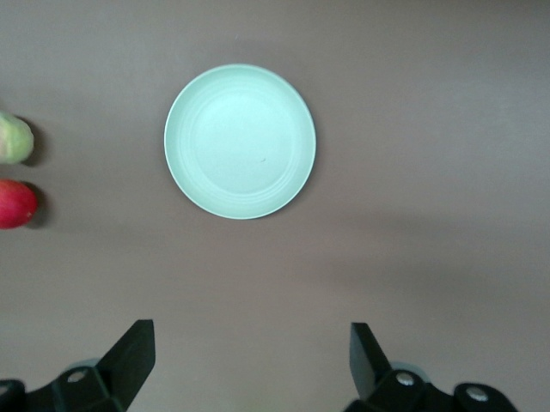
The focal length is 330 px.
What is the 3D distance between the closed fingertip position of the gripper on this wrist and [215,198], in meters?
0.382

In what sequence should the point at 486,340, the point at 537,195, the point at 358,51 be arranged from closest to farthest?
the point at 358,51 < the point at 537,195 < the point at 486,340

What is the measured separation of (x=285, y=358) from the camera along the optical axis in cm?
60.1

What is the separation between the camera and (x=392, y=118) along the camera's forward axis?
0.502 metres

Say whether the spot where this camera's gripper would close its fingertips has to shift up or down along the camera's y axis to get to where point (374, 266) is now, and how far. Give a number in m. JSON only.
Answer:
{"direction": "down", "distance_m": 0.039}

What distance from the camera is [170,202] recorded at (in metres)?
0.547

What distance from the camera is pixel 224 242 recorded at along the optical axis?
1.831 ft

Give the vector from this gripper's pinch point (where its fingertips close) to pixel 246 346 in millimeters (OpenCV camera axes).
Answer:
(-45, 192, 435)

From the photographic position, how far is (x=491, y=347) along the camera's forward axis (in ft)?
1.895

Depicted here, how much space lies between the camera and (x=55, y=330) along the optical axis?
0.611m

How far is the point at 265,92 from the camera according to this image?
1.624ft

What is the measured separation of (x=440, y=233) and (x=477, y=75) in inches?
9.59

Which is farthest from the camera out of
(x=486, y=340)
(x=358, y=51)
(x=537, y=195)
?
(x=486, y=340)

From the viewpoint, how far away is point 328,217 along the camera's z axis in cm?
54.0

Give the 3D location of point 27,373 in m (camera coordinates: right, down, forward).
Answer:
(-0.479, 0.321, 0.635)

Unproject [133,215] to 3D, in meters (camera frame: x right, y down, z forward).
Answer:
(-0.241, 0.014, 0.556)

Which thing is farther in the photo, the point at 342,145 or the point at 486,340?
the point at 486,340

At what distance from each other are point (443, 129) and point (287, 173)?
24.7cm

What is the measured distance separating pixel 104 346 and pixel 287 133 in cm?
51.3

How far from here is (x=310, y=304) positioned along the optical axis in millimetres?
575

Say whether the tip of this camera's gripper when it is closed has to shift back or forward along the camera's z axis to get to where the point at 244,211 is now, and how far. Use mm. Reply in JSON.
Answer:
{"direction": "forward", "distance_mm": 365}

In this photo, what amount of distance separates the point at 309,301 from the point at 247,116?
32.5 cm

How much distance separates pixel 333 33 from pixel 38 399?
1.688 ft

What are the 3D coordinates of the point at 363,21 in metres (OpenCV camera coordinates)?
(0.125, -0.269, 0.475)

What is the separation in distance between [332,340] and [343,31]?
50.4 centimetres

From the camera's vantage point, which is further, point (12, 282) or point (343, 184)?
point (12, 282)

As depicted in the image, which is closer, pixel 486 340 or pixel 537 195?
pixel 537 195
